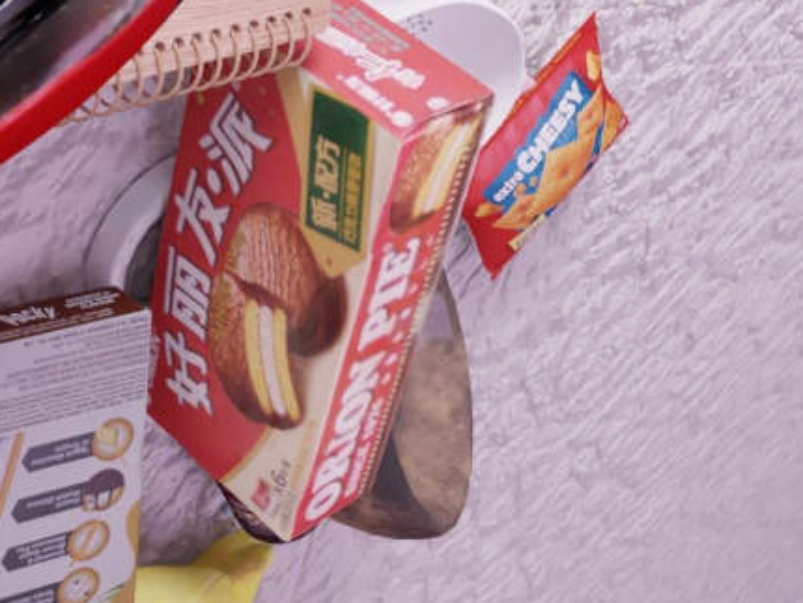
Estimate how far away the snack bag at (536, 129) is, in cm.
98.2
